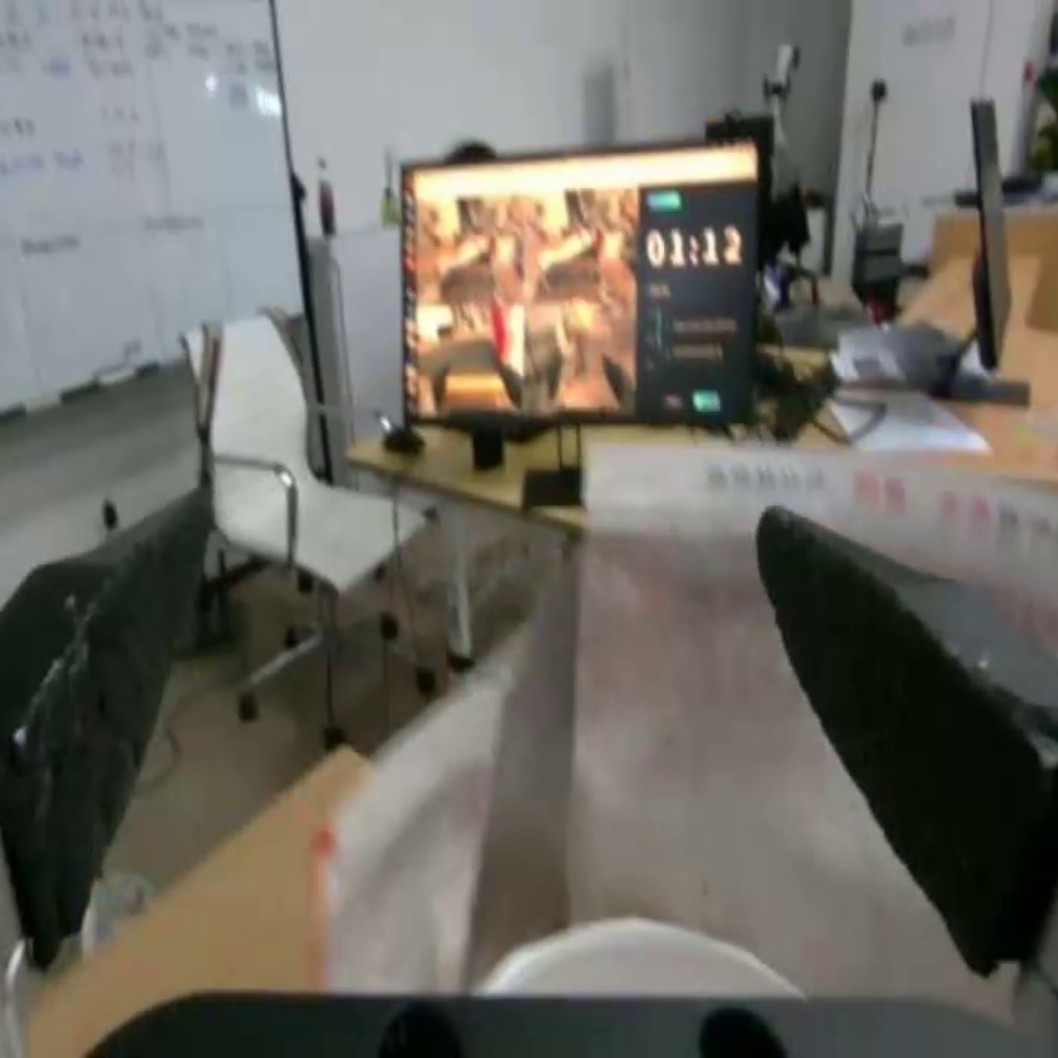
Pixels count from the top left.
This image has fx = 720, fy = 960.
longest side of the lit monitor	2.1 feet
